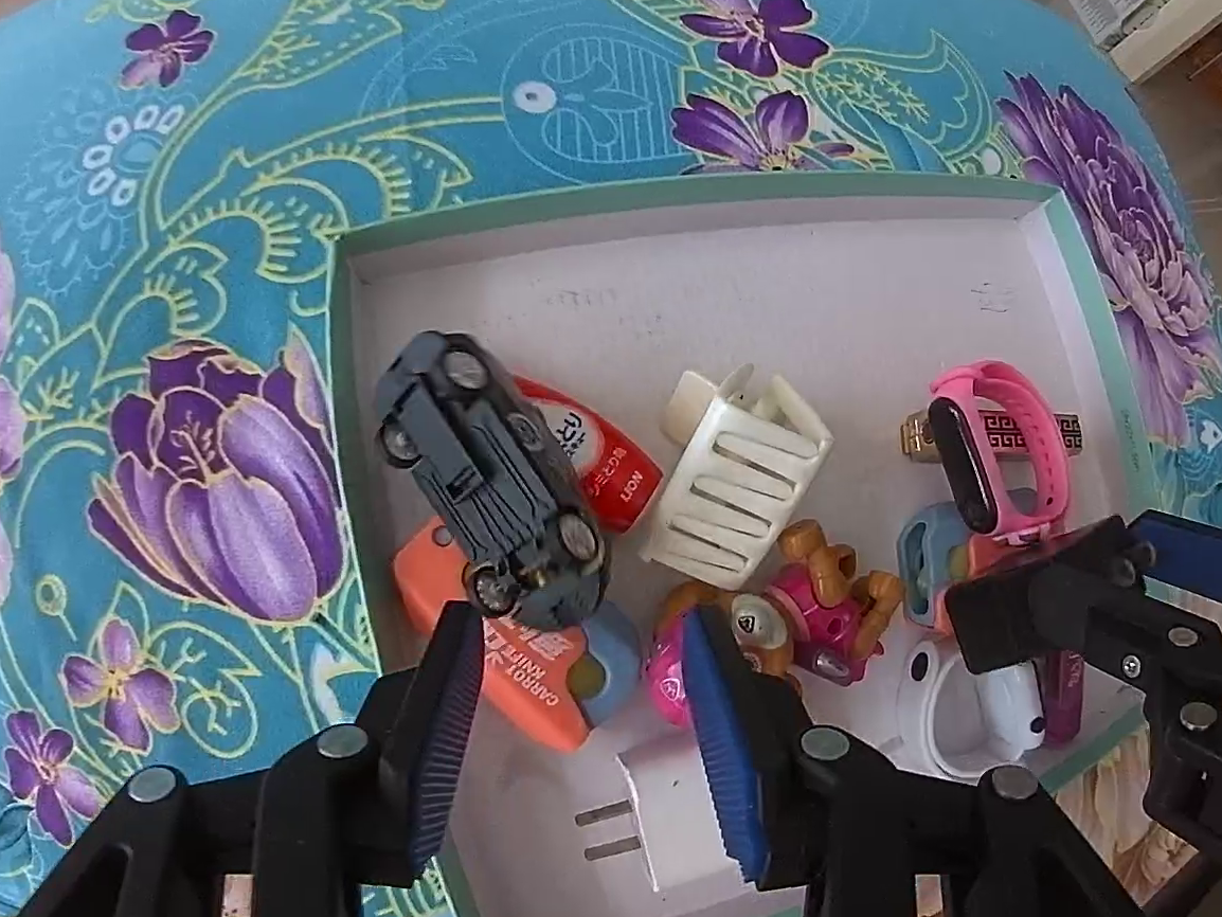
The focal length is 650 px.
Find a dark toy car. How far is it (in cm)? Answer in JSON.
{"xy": [489, 487], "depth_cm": 14.7}
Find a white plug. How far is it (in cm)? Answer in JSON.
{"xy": [649, 805], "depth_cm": 15.1}
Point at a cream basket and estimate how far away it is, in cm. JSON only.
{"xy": [739, 477], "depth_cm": 14.9}
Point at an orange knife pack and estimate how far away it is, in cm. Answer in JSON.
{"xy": [521, 678], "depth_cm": 15.8}
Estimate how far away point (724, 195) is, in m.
0.192
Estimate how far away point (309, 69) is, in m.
0.197
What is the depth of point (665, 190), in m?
0.184
